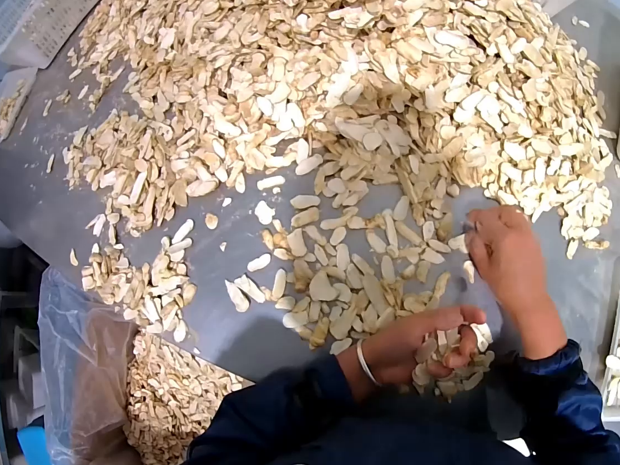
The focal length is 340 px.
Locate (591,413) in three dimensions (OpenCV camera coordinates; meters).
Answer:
(0.300, 0.201, 0.238)

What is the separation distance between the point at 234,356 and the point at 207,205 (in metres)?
0.206

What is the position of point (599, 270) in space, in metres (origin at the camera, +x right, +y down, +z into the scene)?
(0.444, 0.051, 0.384)

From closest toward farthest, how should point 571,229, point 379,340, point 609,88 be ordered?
point 379,340
point 571,229
point 609,88

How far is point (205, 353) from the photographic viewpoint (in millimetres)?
430

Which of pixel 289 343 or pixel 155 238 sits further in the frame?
pixel 155 238

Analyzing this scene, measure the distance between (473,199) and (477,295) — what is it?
0.133m

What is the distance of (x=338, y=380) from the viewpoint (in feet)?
1.144

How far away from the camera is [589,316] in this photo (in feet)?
1.222

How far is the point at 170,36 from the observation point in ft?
1.650

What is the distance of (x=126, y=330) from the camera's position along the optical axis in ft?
2.355

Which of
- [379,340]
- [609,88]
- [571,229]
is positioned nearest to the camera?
[379,340]

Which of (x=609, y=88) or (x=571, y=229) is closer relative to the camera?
(x=571, y=229)

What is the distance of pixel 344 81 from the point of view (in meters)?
0.390

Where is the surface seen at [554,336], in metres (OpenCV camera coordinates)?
(0.262, 0.112, 0.287)

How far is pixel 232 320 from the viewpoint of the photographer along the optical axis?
17.01 inches

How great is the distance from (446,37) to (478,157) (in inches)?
6.68

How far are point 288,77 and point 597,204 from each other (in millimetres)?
507

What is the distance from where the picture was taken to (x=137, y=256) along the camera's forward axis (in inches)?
18.40

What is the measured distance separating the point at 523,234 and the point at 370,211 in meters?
0.196

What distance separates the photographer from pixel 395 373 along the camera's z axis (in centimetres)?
34.1

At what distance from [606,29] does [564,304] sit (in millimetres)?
709
